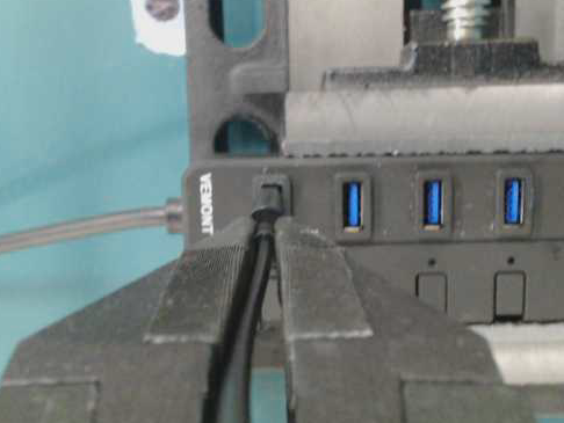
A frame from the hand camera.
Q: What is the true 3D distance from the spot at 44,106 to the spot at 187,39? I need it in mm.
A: 53 mm
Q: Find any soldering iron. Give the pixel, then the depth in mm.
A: I don't see any soldering iron in this image.
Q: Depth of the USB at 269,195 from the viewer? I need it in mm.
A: 190 mm
